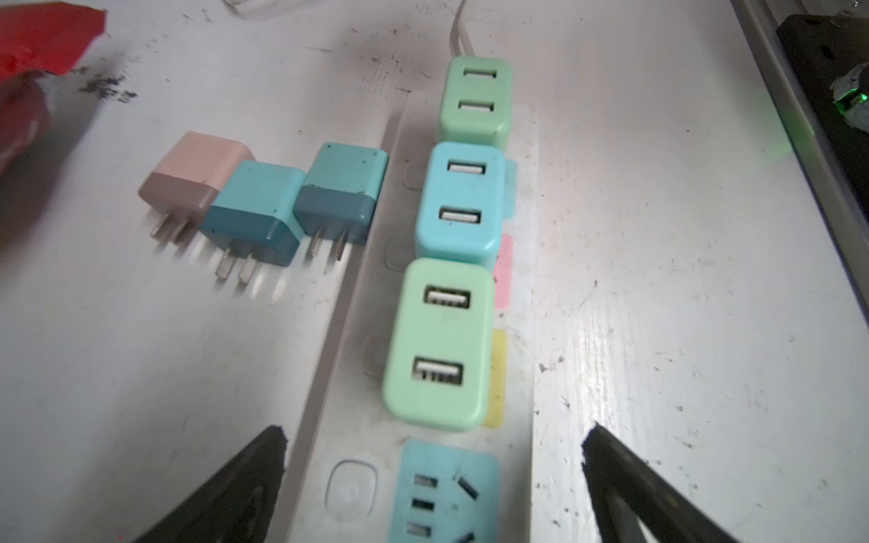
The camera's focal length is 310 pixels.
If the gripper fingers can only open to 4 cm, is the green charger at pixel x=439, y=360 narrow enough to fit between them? Yes.
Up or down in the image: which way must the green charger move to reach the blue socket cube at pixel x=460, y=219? up
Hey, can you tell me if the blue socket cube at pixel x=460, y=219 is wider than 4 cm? No.
